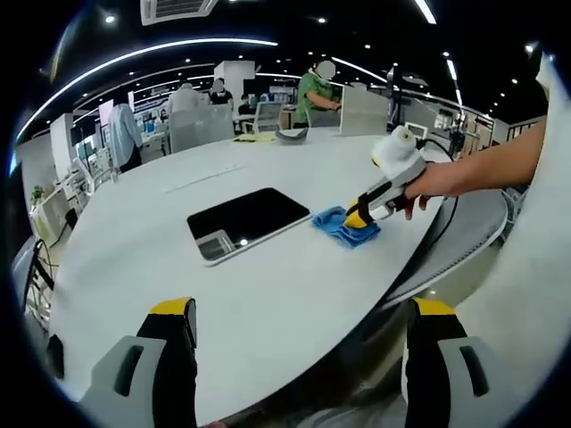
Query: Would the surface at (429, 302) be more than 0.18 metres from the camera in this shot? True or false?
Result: False.
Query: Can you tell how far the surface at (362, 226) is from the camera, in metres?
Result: 0.320 metres.
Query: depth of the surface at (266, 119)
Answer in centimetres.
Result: 263.3 centimetres.
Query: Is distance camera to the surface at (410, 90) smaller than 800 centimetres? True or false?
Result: True.
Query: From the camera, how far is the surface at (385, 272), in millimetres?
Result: 272 millimetres.
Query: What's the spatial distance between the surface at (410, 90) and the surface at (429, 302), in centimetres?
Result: 661.1 centimetres.
